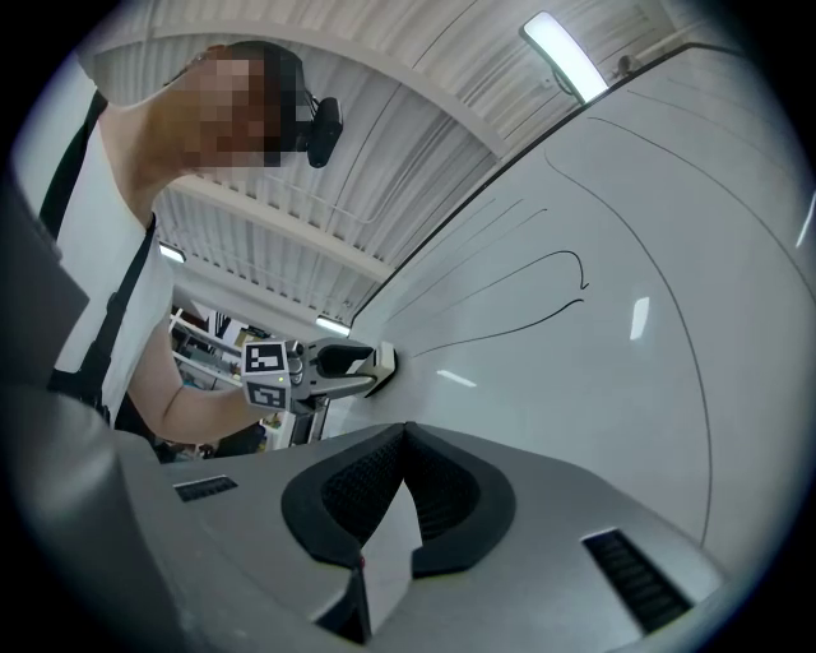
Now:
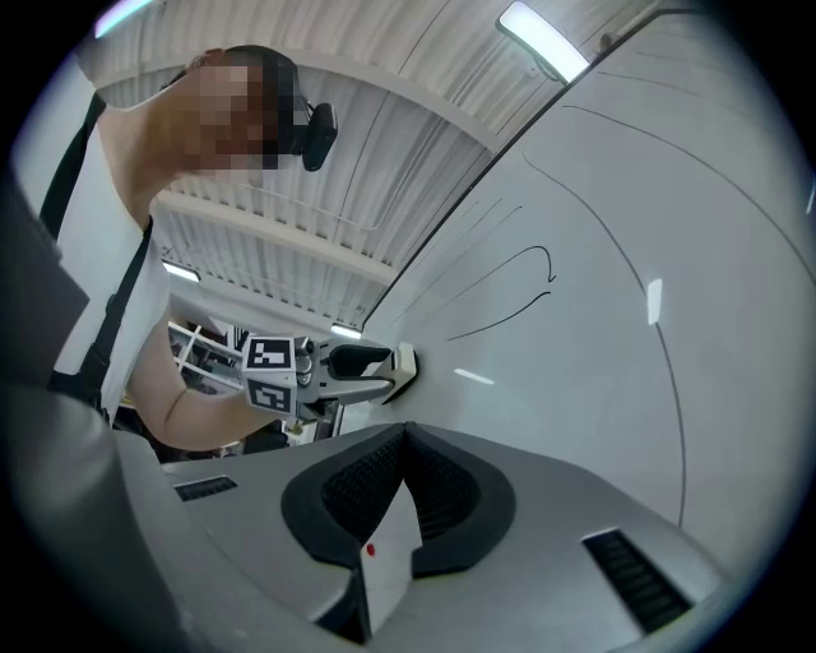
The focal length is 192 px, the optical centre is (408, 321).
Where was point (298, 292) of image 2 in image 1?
[285, 281]
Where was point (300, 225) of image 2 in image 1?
[293, 211]
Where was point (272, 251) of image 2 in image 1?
[261, 236]
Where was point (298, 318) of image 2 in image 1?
[283, 307]
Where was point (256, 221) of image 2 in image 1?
[249, 204]
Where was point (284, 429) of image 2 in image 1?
[262, 421]
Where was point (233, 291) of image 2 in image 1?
[218, 275]
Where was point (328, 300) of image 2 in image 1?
[315, 291]
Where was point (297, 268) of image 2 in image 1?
[286, 256]
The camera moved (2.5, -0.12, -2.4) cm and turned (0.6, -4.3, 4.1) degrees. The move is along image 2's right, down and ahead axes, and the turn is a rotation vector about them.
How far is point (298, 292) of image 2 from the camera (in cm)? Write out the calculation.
In image 1: (285, 281)
Lens distortion: too large to triangulate
Depth by eye ≈ 281.4 cm
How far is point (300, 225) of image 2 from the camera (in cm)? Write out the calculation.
In image 1: (293, 211)
Lens distortion: too large to triangulate
Depth by eye ≈ 178.8 cm
